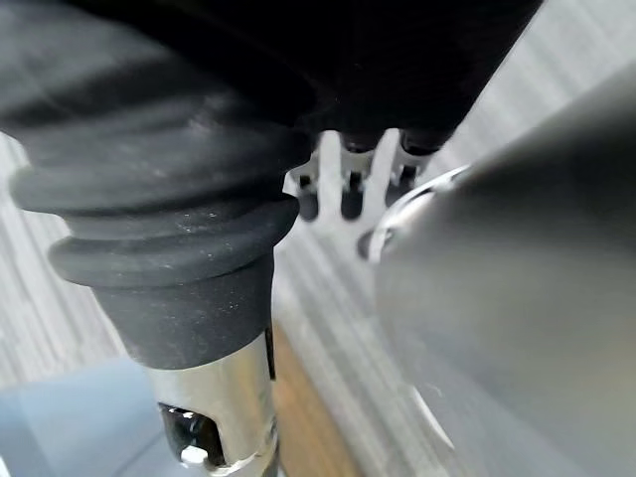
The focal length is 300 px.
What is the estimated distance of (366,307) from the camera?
0.593 meters

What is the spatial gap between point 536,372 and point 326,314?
49.5 cm

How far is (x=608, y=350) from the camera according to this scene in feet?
0.378

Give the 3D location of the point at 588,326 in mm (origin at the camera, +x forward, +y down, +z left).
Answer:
(124, 32, -117)

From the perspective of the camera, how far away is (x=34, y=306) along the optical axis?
903mm

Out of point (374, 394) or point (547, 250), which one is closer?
point (547, 250)

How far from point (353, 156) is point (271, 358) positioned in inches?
4.39

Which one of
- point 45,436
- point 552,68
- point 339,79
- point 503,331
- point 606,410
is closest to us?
point 339,79

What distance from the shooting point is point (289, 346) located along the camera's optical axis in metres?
0.649

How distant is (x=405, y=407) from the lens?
58.6 centimetres

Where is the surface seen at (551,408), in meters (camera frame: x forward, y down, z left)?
(0.127, 0.068, -0.104)

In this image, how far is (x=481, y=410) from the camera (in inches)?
6.30

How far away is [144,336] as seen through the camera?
62 millimetres

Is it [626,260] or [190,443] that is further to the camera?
[626,260]

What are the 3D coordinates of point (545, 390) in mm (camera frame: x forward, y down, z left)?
(131, 62, -104)

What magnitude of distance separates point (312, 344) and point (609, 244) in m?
0.556

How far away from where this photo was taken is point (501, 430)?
0.495ft

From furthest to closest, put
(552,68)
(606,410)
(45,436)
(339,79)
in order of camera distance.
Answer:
(552,68) > (45,436) > (606,410) > (339,79)

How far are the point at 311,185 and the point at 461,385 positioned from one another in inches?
5.74

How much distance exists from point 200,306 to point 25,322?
1238 millimetres

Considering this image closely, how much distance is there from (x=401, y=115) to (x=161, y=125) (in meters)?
0.062

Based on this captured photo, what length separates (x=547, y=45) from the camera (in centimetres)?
48.9

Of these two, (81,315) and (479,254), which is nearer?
(479,254)
